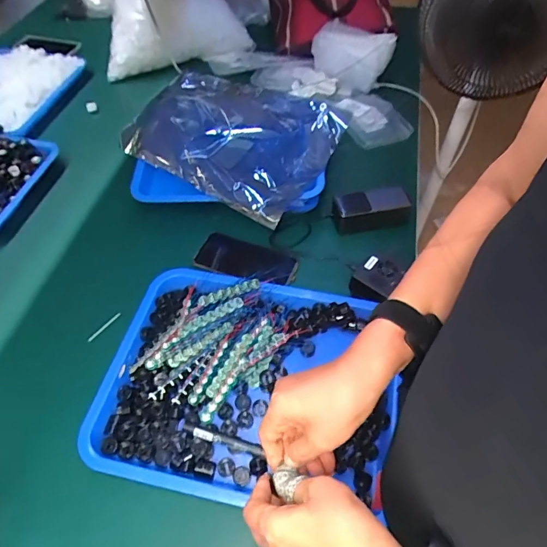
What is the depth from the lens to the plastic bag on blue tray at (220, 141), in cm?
73.5
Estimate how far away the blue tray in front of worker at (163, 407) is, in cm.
56.4
